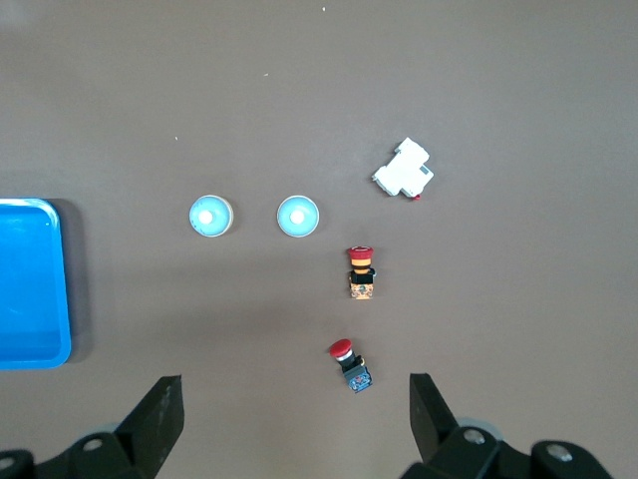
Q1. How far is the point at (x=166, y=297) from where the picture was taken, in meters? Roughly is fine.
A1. 0.61 m

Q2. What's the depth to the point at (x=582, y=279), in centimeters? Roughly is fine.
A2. 60 cm

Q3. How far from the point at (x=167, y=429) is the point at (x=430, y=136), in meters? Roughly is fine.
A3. 0.55 m

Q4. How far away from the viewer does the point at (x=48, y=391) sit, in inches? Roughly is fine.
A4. 25 in

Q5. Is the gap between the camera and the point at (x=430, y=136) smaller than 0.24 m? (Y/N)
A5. N

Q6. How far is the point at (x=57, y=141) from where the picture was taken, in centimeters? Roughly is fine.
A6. 59 cm

